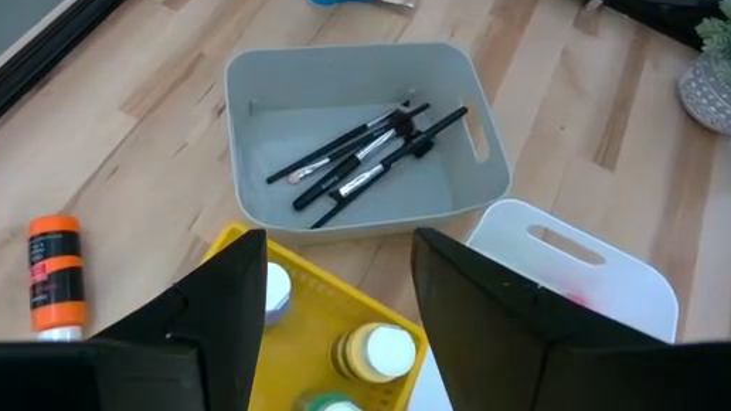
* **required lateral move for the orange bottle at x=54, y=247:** Left
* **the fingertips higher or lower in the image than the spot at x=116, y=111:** Lower
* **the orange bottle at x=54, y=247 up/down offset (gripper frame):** Down: 101 millimeters
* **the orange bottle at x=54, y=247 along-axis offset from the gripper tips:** 181 millimeters
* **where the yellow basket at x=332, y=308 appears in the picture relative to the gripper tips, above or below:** Below
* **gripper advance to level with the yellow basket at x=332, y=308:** 184 millimeters
